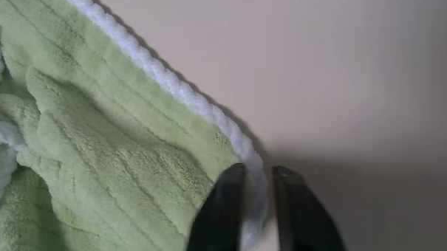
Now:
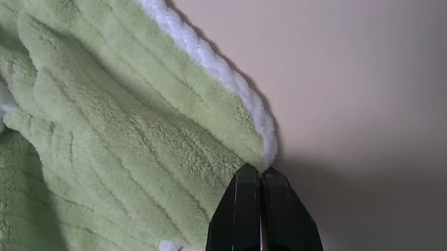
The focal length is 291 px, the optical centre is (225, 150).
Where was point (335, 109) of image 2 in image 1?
[303, 131]
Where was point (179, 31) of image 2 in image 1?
[163, 77]
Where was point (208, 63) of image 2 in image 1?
[189, 100]
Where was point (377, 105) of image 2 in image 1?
[337, 124]
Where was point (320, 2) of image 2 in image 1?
[280, 42]
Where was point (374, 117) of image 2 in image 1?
[336, 134]
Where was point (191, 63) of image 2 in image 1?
[176, 101]
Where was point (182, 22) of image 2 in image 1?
[165, 69]
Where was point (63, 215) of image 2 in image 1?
[71, 245]
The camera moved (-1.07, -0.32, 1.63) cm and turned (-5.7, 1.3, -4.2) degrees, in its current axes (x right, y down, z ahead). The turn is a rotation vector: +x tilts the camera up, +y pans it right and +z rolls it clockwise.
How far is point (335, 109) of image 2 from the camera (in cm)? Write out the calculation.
In image 1: (303, 131)
Lens distortion: small
Without the rotation = (303, 131) rotated by (5.7, -1.3, 4.2) degrees = (299, 107)
Parallax in x = 299 − 335 = -36 px
Pixels from centre = 299 − 225 = 74 px
Depth = (focal length × move right − pixels from centre × move ahead) ÷ parallax = (291 × (-1.07) − 74 × 1.63) ÷ (-36) = (-311.37 − 120.62) ÷ (-36) = -431.99 ÷ (-36) = 12.0 cm
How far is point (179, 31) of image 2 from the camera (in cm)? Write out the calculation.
In image 1: (163, 77)
Lens distortion: small
Without the rotation = (163, 77) rotated by (5.7, -1.3, 4.2) degrees = (161, 40)
Parallax in x = 161 − 179 = -18 px
Pixels from centre = 161 − 225 = -64 px
Depth = (focal length × move right − pixels from centre × move ahead) ÷ parallax = (291 × (-1.07) − (-64) × 1.63) ÷ (-18) = (-311.37 − (-104.32)) ÷ (-18) = -207.05 ÷ (-18) = 11.5 cm
